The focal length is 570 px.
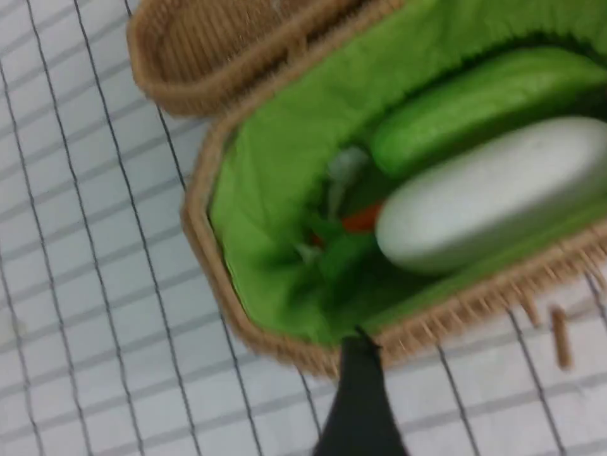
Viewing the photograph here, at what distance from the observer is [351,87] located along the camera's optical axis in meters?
0.325

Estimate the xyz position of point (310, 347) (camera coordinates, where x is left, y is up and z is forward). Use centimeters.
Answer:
(-0.4, -5.8, 27.9)

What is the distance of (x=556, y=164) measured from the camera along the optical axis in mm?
271

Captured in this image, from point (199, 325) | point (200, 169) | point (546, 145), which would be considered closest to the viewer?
point (546, 145)

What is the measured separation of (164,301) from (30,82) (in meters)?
0.247

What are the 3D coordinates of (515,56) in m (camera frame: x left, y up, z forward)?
(-0.112, 0.091, 0.309)

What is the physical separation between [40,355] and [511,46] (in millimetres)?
432

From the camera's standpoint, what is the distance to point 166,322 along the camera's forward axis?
444 mm

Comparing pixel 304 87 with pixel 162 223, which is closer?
pixel 304 87

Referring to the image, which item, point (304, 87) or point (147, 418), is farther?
point (147, 418)

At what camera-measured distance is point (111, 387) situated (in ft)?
1.497

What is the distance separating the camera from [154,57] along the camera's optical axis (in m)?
0.412

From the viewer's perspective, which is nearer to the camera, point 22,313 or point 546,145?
point 546,145

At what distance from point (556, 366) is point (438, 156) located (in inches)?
5.80

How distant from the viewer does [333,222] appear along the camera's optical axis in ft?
1.194

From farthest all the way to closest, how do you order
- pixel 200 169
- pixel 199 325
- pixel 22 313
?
pixel 22 313 → pixel 199 325 → pixel 200 169

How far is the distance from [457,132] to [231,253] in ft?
0.456

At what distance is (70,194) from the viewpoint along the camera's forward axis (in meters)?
0.488

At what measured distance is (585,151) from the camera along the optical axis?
270 millimetres

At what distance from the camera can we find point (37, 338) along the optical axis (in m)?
0.487

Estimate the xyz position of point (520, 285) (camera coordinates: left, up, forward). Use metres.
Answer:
(-0.092, -0.024, 0.247)

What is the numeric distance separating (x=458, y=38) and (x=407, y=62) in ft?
0.099

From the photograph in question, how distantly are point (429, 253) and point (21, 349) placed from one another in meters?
0.380
